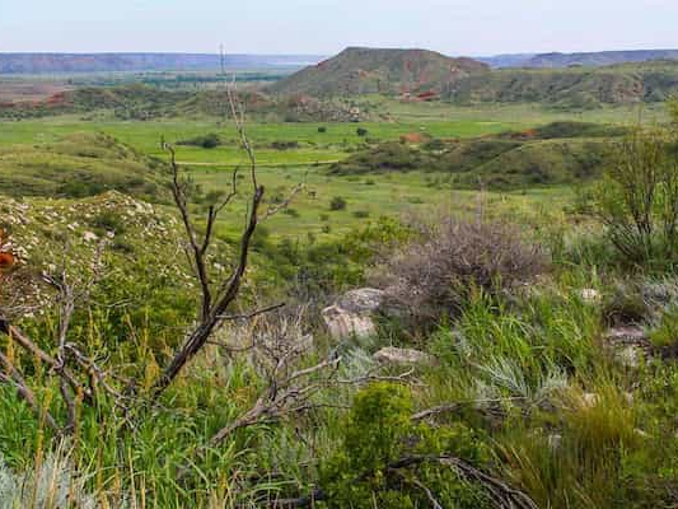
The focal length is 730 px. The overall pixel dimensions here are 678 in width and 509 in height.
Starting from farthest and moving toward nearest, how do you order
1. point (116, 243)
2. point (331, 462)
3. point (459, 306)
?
point (116, 243) → point (459, 306) → point (331, 462)

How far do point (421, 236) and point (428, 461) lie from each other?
244 inches

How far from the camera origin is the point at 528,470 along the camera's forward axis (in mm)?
3036

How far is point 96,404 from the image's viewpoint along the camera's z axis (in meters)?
3.35

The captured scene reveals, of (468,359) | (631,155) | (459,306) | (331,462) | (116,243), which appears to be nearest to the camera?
(331,462)

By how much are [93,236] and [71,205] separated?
10.8 feet

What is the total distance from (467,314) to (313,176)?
2185 inches

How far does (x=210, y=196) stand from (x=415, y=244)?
2981cm

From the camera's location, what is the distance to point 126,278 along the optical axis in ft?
26.7

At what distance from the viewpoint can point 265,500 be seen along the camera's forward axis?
310 centimetres

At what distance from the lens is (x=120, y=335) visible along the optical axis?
21.2ft

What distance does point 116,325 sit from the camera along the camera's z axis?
6820 millimetres

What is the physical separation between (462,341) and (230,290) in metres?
1.91

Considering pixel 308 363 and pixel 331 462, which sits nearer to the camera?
pixel 331 462

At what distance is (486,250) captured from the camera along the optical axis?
5740mm

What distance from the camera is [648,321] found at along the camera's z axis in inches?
179

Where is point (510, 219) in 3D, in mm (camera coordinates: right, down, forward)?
(1868, -381, 7945)

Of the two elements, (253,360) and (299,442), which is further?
(253,360)

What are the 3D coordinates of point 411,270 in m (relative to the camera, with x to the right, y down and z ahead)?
(0.61, 0.13, 6.09)

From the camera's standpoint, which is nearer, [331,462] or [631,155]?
[331,462]

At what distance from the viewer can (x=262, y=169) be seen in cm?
5945

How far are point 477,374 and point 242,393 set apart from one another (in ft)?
4.37

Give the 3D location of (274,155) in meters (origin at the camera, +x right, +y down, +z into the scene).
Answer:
(-6.28, -9.54, 70.52)
